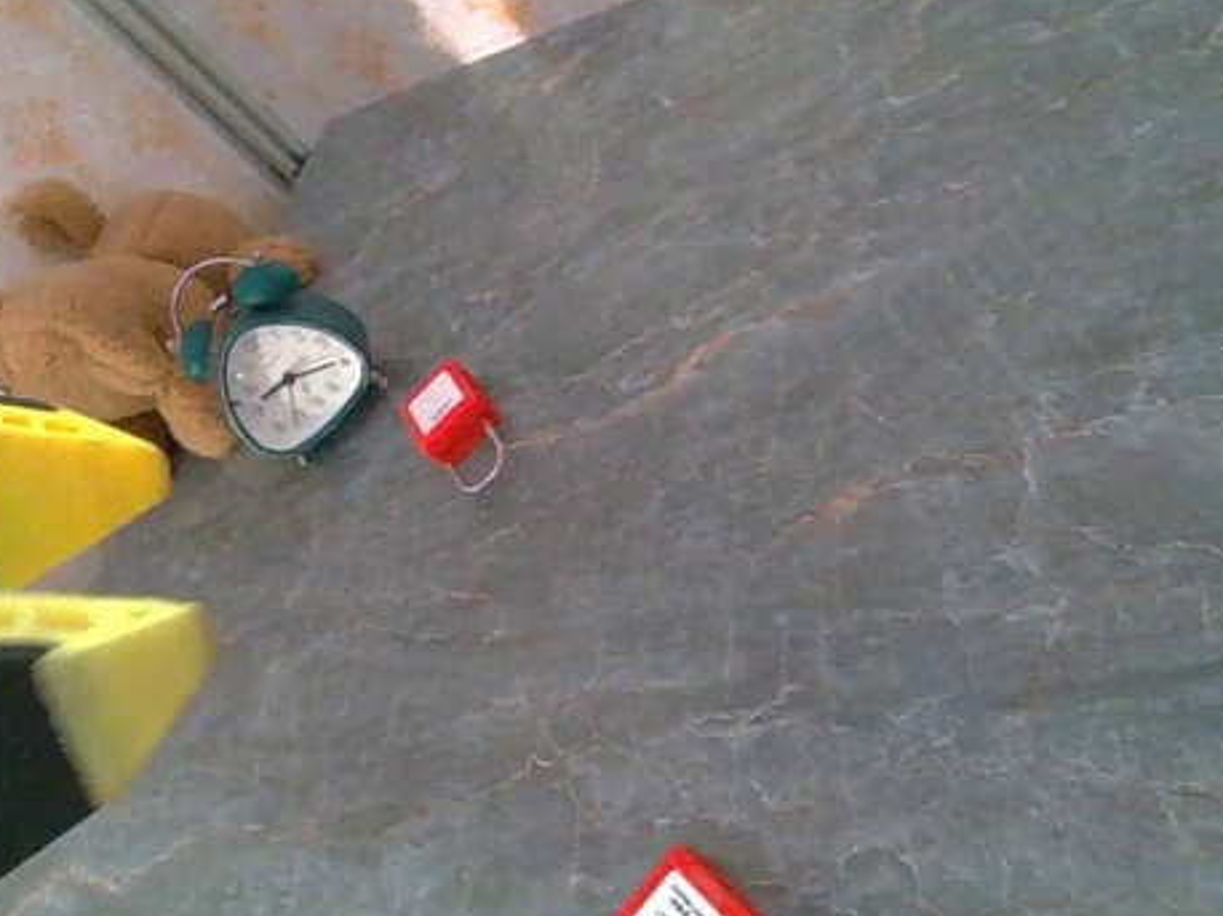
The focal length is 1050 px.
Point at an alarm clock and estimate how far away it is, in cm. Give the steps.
Pixel: (292, 369)
Edge pixels: (227, 413), (338, 302)
Apparent size = sqrt((338 - 227)^2 + (413 - 302)^2) = 157 px
Actual size: about 8.7 cm
Distance from the camera = focal length * actual size / apparent size = 1050 * 8.7 / 157 = 58.2 cm
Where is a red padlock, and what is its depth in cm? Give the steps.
Pixel: (452, 415)
Edge pixels: (431, 458), (489, 399)
Apparent size = sqrt((489 - 431)^2 + (458 - 399)^2) = 83 px
Actual size: about 4.0 cm
Distance from the camera = focal length * actual size / apparent size = 1050 * 4.0 / 83 = 50.6 cm
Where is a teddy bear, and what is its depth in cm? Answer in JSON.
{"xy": [78, 340], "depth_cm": 61.9}
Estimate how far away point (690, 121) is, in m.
0.530
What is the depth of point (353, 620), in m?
0.518
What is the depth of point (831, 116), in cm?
46.5
